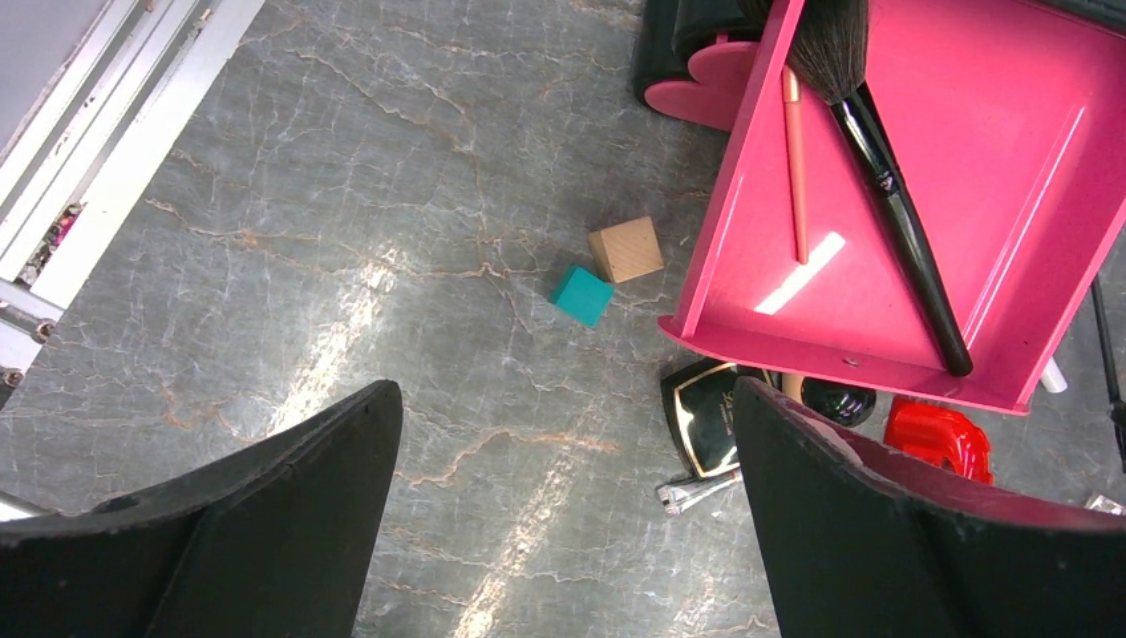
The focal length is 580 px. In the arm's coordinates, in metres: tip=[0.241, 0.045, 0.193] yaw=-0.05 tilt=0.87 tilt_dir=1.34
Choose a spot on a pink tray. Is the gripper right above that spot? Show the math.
Pink tray: at (995, 73)
Spot straight below the gripper: (499, 344)
Offset right in the image ≈ 0.190 m
Offset up in the image ≈ 0.117 m
Image right, in the arm's axes = (cos(yaw), sin(yaw)) = (cos(-0.05), sin(-0.05)) = (0.999, -0.050)
Image up, in the arm's axes = (-sin(yaw), cos(yaw)) = (0.050, 0.999)
Move = offset right × image right + offset up × image up = 0.190 × (0.999, -0.050) + 0.117 × (0.050, 0.999) = (0.196, 0.107) m
Goal = tip + move = (0.241, 0.045) + (0.196, 0.107) = (0.437, 0.152) m
Length of the move = √(0.196² + 0.107²) = 0.223 m
Lined up (within 0.02 m)? 0.223 ≥ 0.02, so no
